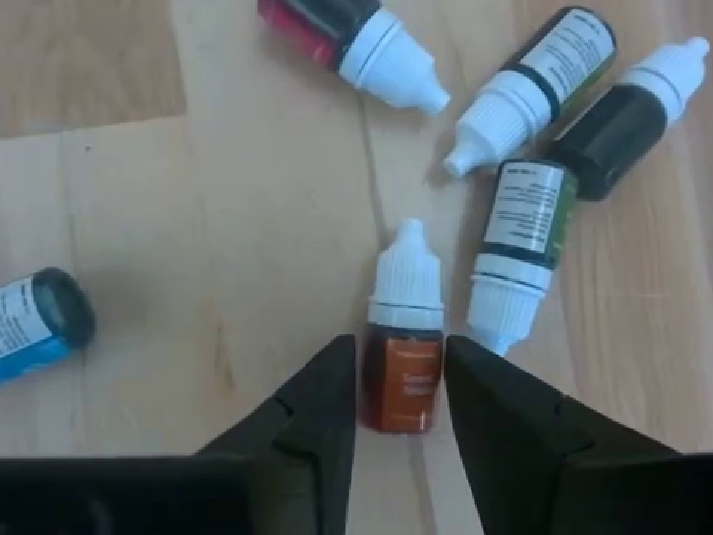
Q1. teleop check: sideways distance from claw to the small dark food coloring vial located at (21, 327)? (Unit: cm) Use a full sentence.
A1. The TCP must translate sideways to align with the small dark food coloring vial located at (21, 327), by 7.8 centimetres to the left.

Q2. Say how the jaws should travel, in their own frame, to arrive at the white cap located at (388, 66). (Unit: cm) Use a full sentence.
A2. The hand-frame displacement from the fingertips to the white cap located at (388, 66) is 0.3 centimetres to the left, 6.1 centimetres up and 2.1 centimetres forward.

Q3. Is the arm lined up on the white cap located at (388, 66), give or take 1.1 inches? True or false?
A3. False

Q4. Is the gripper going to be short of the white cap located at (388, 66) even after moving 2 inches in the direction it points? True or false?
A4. False

